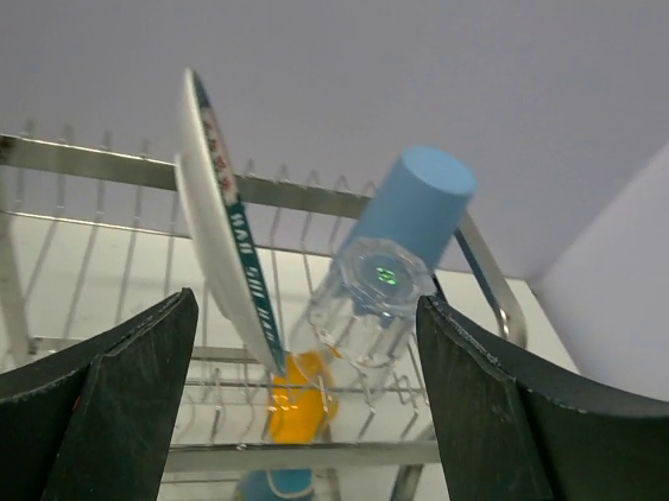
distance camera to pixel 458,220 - 13.7 in
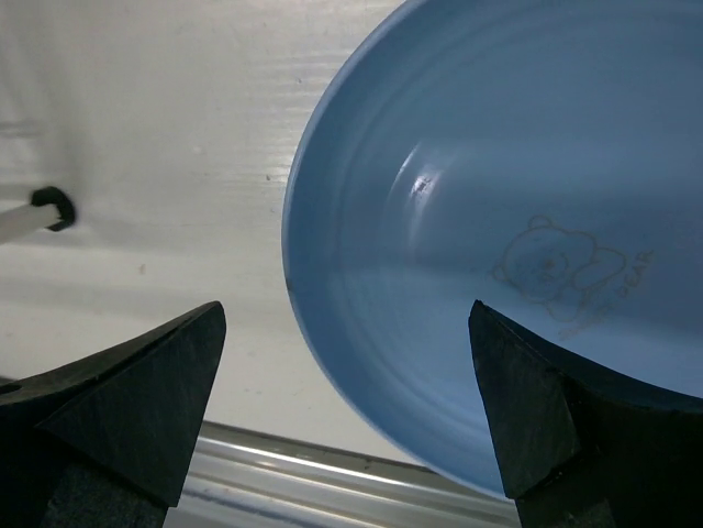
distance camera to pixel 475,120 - 5.5 in
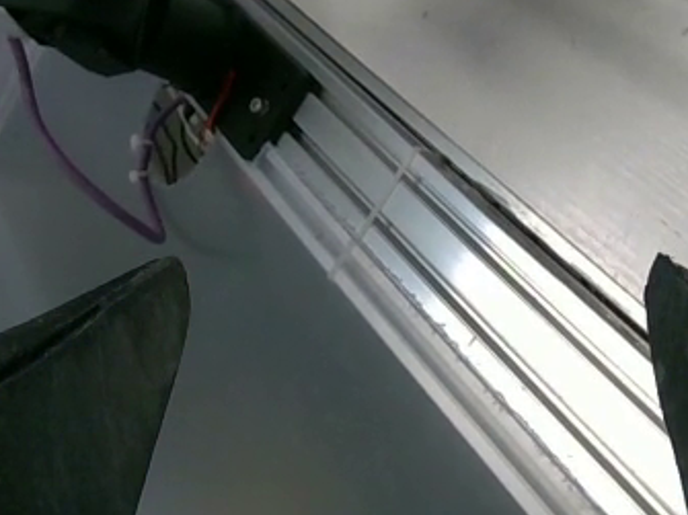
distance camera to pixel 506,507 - 14.4 in
